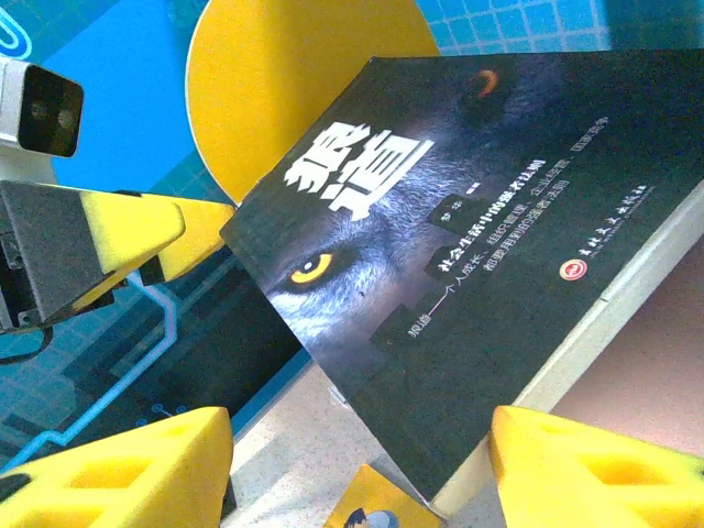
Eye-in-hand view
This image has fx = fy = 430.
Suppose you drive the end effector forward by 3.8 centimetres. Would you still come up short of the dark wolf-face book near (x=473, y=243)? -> Yes
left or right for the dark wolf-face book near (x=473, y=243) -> I'd say right.
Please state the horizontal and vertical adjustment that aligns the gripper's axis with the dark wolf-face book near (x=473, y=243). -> It's 3.4 centimetres right and 2.2 centimetres up in the gripper's frame.
